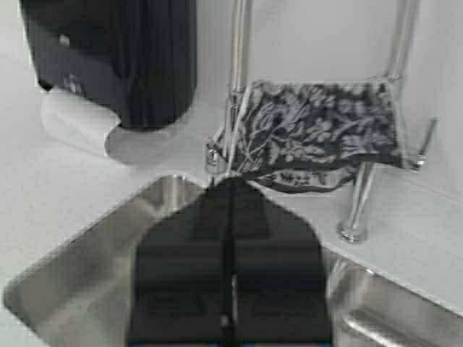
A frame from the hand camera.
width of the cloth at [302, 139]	21 cm.
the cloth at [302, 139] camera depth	61 cm.
